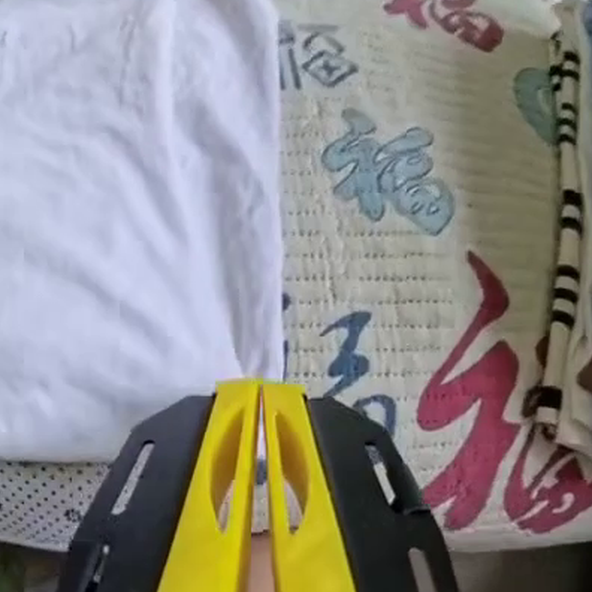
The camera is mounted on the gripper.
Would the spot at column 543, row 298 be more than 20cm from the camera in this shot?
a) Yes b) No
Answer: a) Yes
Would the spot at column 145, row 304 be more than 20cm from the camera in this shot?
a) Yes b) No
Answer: a) Yes
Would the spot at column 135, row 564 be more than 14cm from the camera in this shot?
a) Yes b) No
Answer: b) No
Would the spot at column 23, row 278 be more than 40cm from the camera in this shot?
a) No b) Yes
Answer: a) No
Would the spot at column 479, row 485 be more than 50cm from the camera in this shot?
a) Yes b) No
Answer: b) No
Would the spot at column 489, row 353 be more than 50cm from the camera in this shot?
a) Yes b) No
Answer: b) No
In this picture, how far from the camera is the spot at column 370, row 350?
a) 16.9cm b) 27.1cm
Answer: b) 27.1cm
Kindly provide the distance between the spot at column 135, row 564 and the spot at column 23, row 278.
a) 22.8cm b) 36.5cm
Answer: a) 22.8cm
